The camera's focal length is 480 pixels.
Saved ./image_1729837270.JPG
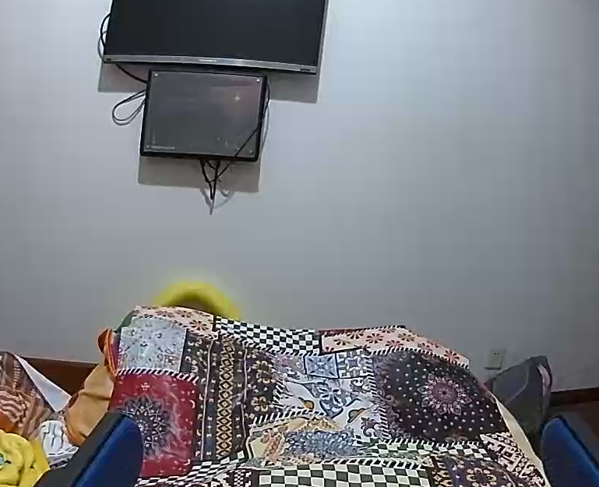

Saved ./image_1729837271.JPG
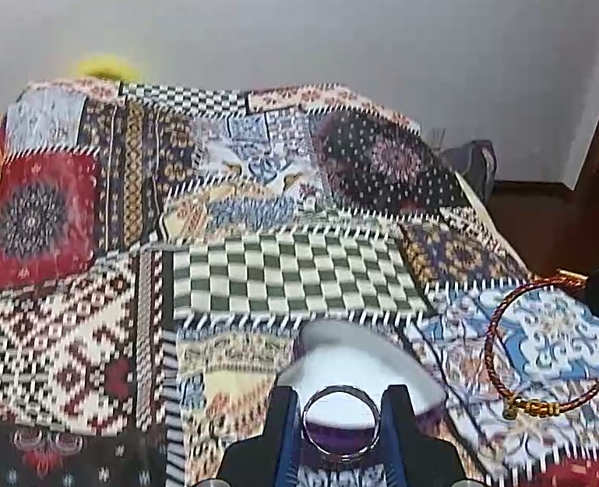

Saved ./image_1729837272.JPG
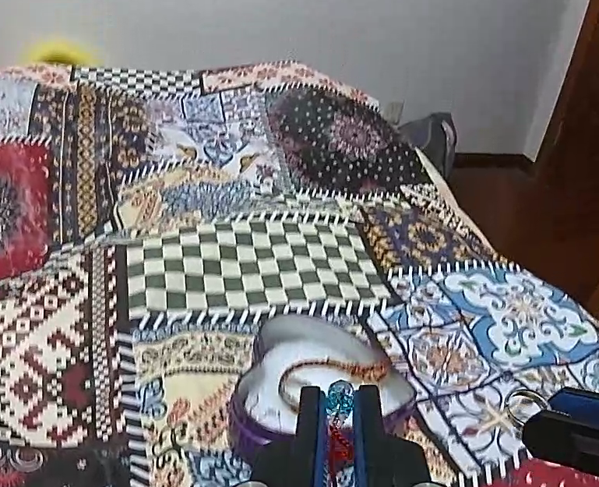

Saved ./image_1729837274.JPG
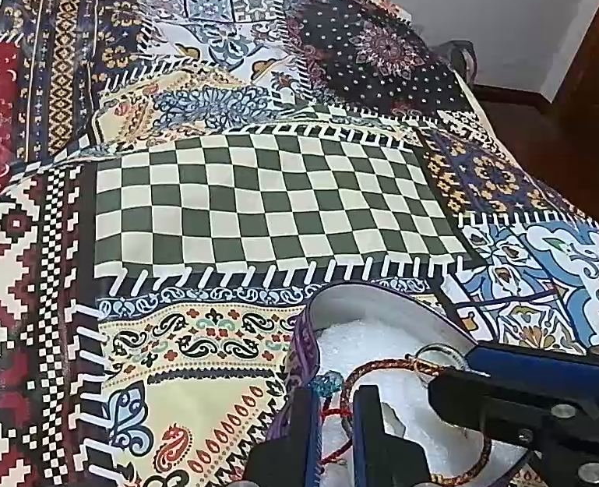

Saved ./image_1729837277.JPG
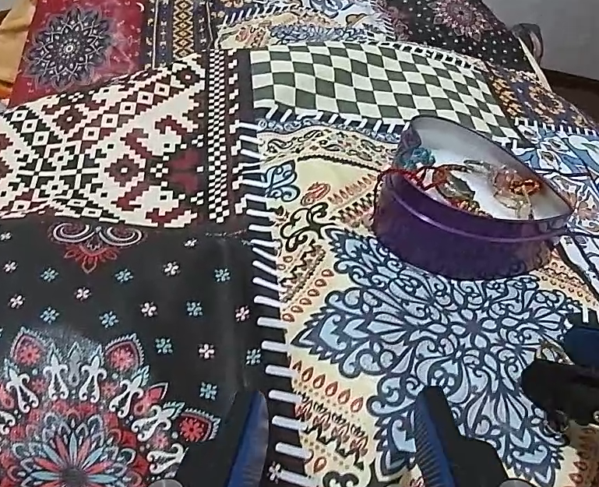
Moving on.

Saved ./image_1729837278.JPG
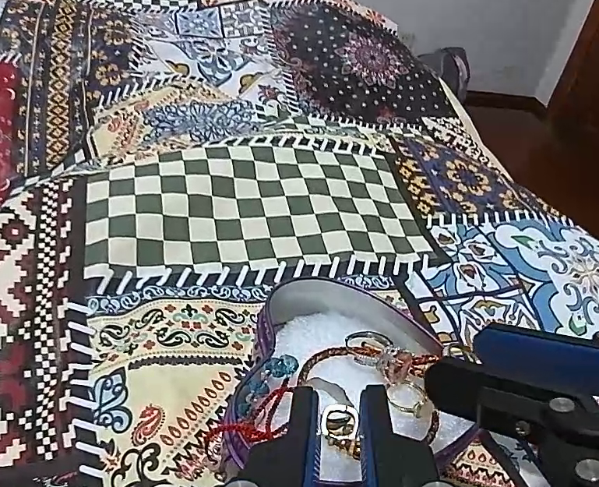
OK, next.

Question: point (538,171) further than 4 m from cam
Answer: No

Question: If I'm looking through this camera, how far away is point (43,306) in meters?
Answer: Around 0.21 m.

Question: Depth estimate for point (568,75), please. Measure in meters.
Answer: Close to 1.82 m.

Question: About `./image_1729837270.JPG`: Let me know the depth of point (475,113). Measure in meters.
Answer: I'd estimate 1.69 m.

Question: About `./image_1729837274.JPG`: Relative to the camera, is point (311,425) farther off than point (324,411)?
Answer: No

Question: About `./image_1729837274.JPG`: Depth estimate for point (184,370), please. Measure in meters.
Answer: That's 0.17 m.

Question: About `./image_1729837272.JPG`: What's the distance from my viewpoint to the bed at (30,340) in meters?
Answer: Roughly 0.28 m from the viewpoint.

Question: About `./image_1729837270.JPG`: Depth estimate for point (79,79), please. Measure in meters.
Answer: 1.50 m, roughly.

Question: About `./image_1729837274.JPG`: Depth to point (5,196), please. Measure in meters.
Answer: 0.21 m, roughly.

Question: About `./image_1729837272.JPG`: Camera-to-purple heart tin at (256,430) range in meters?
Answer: Depth: 0.22 m.

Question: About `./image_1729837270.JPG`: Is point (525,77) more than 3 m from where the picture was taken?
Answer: No

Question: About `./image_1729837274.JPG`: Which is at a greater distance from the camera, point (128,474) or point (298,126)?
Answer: Point (298,126).

